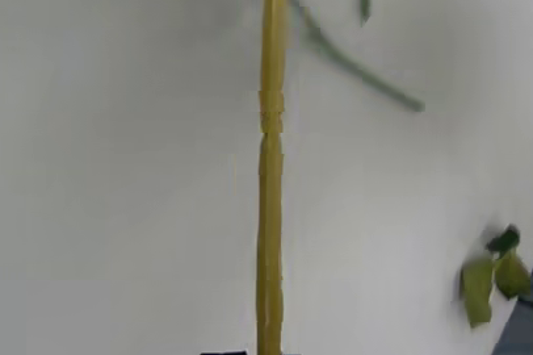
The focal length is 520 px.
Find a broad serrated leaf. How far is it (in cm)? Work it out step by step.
Pixel: (510, 274)
Edge pixels: (501, 257), (520, 295)
Span in the image = √((520 - 501)² + (295 - 257)²) = 42 px
Physical span ≈ 3.6 cm
Distance = focal length × physical span / span in the image = 520 × 3.6 / 42 = 44.6 cm
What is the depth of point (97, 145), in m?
0.270
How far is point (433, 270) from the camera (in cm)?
41.1
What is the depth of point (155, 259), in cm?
28.1
